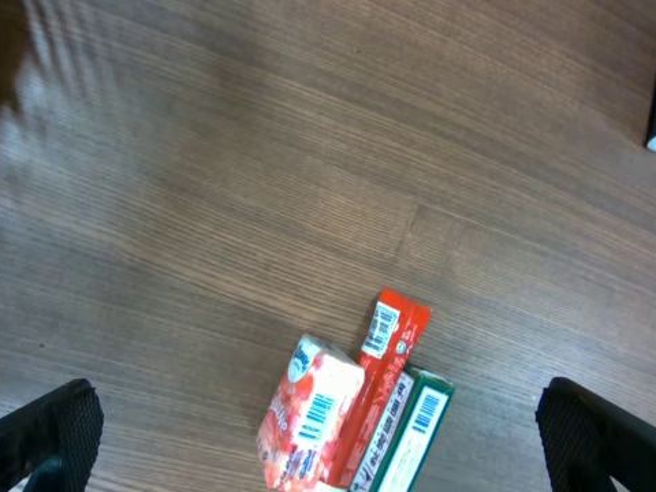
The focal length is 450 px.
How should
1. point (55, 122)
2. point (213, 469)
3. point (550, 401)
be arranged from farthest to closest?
1. point (213, 469)
2. point (55, 122)
3. point (550, 401)

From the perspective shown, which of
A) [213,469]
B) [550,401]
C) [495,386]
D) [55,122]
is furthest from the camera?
[495,386]

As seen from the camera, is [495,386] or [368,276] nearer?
[368,276]

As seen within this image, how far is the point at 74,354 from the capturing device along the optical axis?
0.249 m

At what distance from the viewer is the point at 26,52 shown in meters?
0.241

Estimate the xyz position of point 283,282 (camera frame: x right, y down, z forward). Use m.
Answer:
(-0.028, 0.022, 0.274)

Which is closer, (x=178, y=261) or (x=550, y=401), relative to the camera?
(x=550, y=401)

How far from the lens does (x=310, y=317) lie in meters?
0.278

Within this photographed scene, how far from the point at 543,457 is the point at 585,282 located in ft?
0.426

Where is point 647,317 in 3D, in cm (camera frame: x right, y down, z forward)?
(24.2, 5.4, 33.6)

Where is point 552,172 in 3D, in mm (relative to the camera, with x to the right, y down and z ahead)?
(159, -52, 315)

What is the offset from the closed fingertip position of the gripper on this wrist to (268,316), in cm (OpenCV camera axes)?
(-3.4, 0.9, 17.7)

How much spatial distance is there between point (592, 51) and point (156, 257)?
13.12 inches

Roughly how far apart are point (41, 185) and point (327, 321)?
183 millimetres

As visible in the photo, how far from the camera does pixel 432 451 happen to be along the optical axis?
29.8cm

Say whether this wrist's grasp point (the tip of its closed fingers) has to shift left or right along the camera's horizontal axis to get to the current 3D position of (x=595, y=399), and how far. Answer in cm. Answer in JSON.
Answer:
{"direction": "right", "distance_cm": 5.1}

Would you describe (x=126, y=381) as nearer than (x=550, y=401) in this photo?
No

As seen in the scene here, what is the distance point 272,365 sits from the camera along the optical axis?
0.898 ft

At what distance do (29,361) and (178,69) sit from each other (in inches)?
7.36

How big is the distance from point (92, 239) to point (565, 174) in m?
0.315

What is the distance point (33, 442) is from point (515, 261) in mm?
299

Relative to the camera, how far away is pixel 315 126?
0.277 meters

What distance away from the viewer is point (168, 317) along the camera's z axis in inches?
10.22

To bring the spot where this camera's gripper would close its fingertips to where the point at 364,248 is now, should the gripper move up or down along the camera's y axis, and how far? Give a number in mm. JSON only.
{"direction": "up", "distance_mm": 33}

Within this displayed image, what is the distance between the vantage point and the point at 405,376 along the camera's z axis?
0.894 ft

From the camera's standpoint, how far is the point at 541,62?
1.023 feet

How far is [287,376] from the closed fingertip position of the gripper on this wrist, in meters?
0.173
